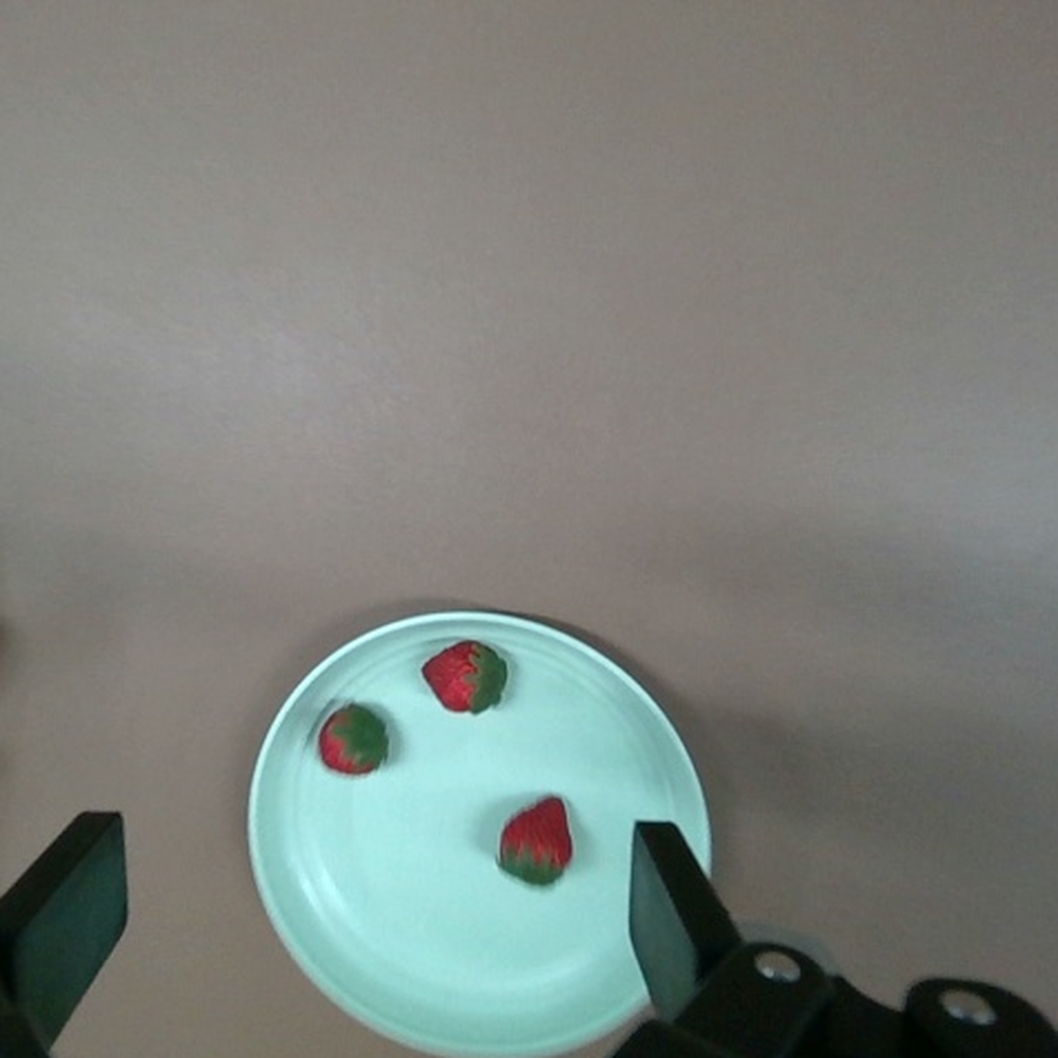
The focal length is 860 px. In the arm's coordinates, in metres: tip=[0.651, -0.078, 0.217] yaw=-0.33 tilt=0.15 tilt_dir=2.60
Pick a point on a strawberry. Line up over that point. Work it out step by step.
Strawberry: at (463, 672)
Going straight down, the gripper lands at: (481, 665)
Gap right in the picture ≈ -0.007 m
Gap up in the picture ≈ -0.002 m
Picture right, in the arm's axes = (cos(yaw), sin(yaw)) = (cos(-0.33), sin(-0.33)) = (0.946, -0.324)
Picture up, in the arm's axes = (-sin(yaw), cos(yaw)) = (0.324, 0.946)
Move = gap right × picture right + gap up × picture up = -0.007 × (0.946, -0.324) + (-0.002) × (0.324, 0.946) = (-0.007, 0.000) m
New position = tip + move = (0.651, -0.078) + (-0.007, 0.000) = (0.644, -0.078) m
Distance to move = √((-0.007)² + 0.000²) = 0.007 m
Already lined up (within 0.02 m)? 0.007 < 0.02, so yes
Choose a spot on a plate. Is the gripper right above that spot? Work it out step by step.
Plate: at (463, 961)
Going straight down, the gripper lands at: (481, 665)
Gap right in the picture ≈ -0.013 m
Gap up in the picture ≈ -0.142 m
Picture right, in the arm's axes = (cos(yaw), sin(yaw)) = (cos(-0.33), sin(-0.33)) = (0.946, -0.324)
Picture up, in the arm's axes = (-sin(yaw), cos(yaw)) = (0.324, 0.946)
Move = gap right × picture right + gap up × picture up = -0.013 × (0.946, -0.324) + (-0.142) × (0.324, 0.946) = (-0.058, -0.130) m
New position = tip + move = (0.651, -0.078) + (-0.058, -0.130) = (0.593, -0.208) m
Distance to move = √((-0.058)² + (-0.130)²) = 0.142 m
Lined up (within 0.02 m)? 0.142 ≥ 0.02, so no
